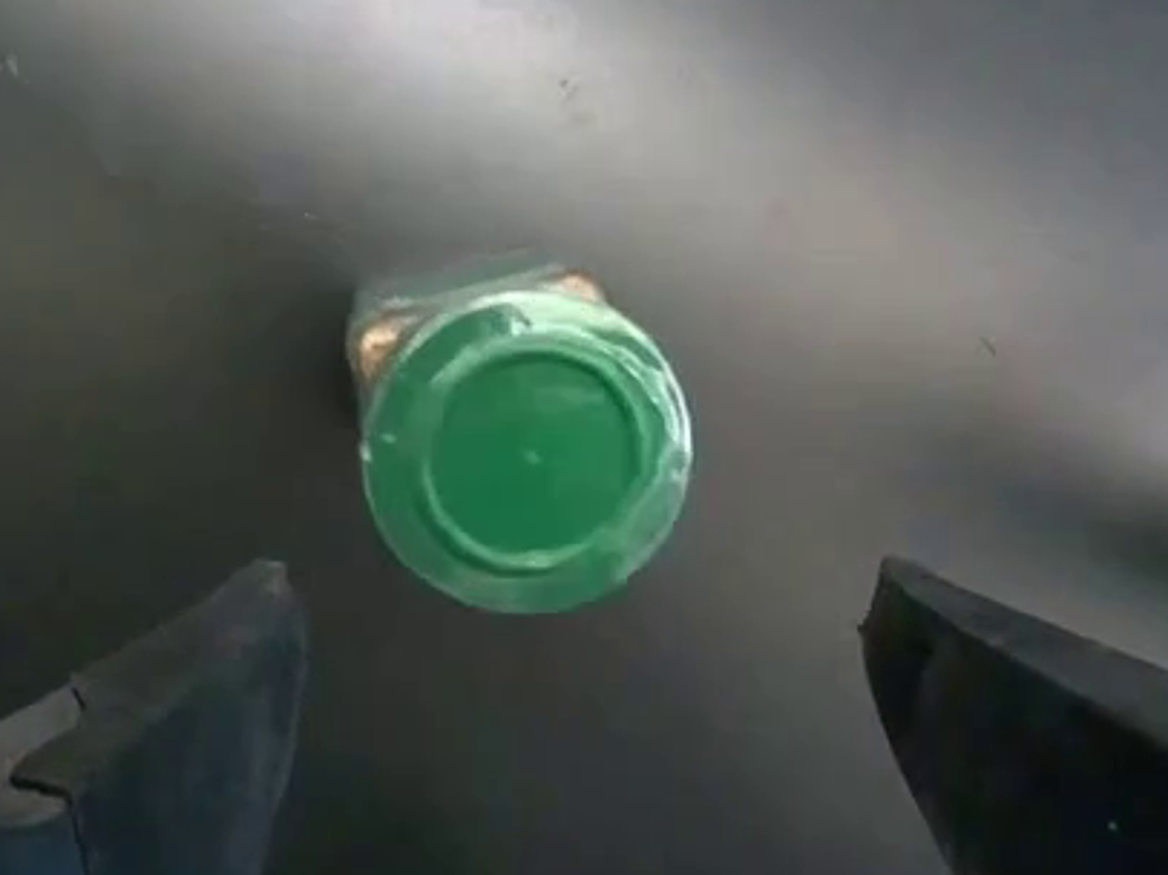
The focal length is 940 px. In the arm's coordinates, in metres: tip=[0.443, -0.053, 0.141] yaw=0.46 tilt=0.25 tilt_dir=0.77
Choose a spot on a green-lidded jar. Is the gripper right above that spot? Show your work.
Green-lidded jar: pixel (519, 453)
Going straight down, the gripper lands at: (541, 558)
Gap right in the picture ≈ -0.003 m
Gap up in the picture ≈ 0.015 m
Picture right, in the arm's axes = (cos(yaw), sin(yaw)) = (cos(0.46), sin(0.46)) = (0.896, 0.444)
Picture up, in the arm's axes = (-sin(yaw), cos(yaw)) = (-0.444, 0.896)
Move = gap right × picture right + gap up × picture up = -0.003 × (0.896, 0.444) + 0.015 × (-0.444, 0.896) = (-0.009, 0.012) m
New position = tip + move = (0.443, -0.053) + (-0.009, 0.012) = (0.434, -0.041) m
Distance to move = √((-0.009)² + 0.012²) = 0.015 m
Lined up (within 0.02 m)? 0.015 < 0.02, so yes
